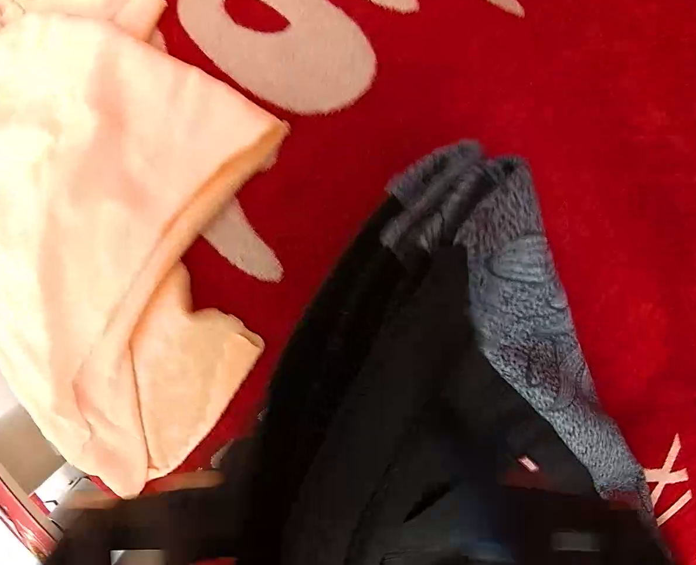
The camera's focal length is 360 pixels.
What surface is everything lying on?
Red fabric with pale lettering or patterns
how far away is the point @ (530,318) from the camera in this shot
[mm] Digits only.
144
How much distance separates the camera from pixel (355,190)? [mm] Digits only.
161
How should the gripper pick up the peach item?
Pinch a raised fold gently, then lift slowly
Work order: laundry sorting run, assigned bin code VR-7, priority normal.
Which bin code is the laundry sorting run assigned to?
The laundry sorting run is assigned to bin code VR-7.
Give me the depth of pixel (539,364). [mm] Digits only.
146
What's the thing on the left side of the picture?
Peach-coloured folded cloth
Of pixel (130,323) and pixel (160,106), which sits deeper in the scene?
pixel (130,323)
